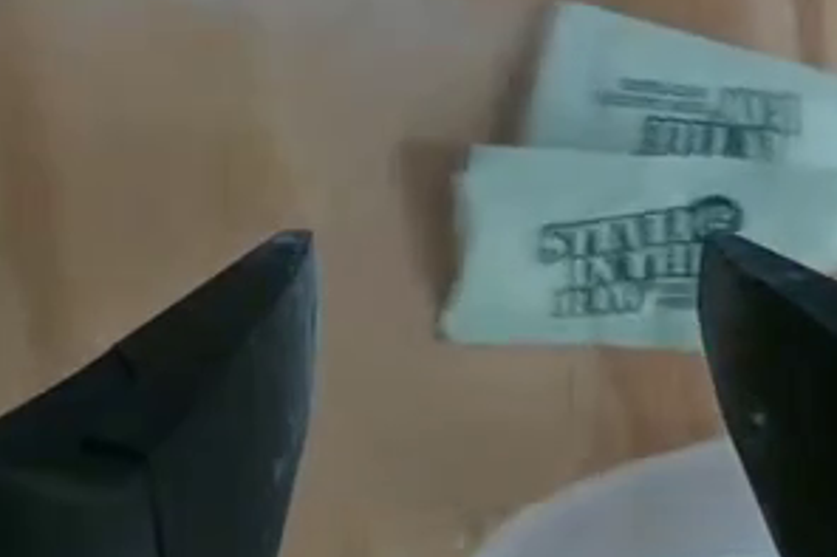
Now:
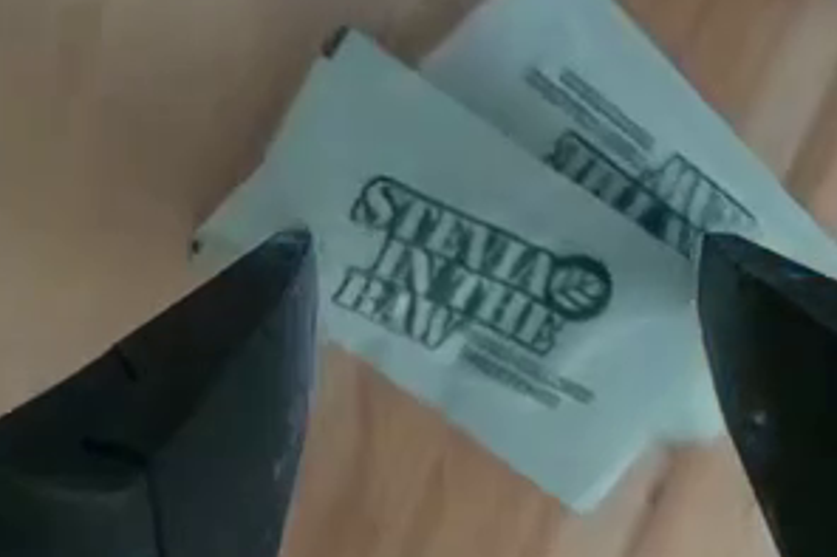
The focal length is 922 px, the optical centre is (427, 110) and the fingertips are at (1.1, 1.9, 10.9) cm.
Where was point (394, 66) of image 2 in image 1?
[511, 152]
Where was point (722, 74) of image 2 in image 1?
[723, 17]
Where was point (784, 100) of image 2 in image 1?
[769, 9]
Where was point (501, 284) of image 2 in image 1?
[662, 246]
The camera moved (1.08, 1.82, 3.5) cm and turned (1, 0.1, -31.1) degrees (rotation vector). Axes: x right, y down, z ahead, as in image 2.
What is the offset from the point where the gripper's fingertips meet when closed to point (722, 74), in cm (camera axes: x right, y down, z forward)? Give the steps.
Same point in image 1: (723, 17)
Lens distortion: small
Without the rotation = (723, 17) rotated by (-1, -0.1, 31.1) degrees = (723, 198)
Parallax in y = 198 - 74 = 124 px
Pixels from centre = 198 - 110 = 88 px
Depth = (focal length * move down - pixels from centre * move ahead) / parallax = (922 * 1.82 - 88 * 3.5) / 124 = (1678.04 - 308) / 124 = 1370.04 / 124 = 11.0 cm
Right of the camera = (x - centre x) * depth / focal length = (722 - 427) * 11.0 / 922 = 3.5 cm
Down from the camera = (y - centre y) * depth / focal length = (74 - 110) * 11.0 / 922 = -0.4 cm
From the fingertips = (right, down, depth) - fingertips = (3.5, -0.4, 11.0) - (1.1, 1.9, 10.9) = (2.4, -2.3, 0.1) cm
Is that point where the fingertips would close? no
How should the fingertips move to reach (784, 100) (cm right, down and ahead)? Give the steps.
Same point in image 1: (769, 9)
Lens distortion: small
Without the rotation = (769, 9) rotated by (-1, -0.1, 31.1) degrees = (766, 215)
Parallax in y = 215 - 100 = 115 px
Pixels from centre = 215 - 110 = 105 px
Depth = (focal length * move down - pixels from centre * move ahead) / parallax = (922 * 1.82 - 105 * 3.5) / 115 = (1678.04 - 367.5) / 115 = 1310.54 / 115 = 11.4 cm
Right of the camera = (x - centre x) * depth / focal length = (784 - 427) * 11.4 / 922 = 4.4 cm
Down from the camera = (y - centre y) * depth / focal length = (100 - 110) * 11.4 / 922 = -0.1 cm
From the fingertips = (right, down, depth) - fingertips = (4.4, -0.1, 11.4) - (1.1, 1.9, 10.9) = (3.3, -2.0, 0.5) cm
Is that point where the fingertips would close? maybe
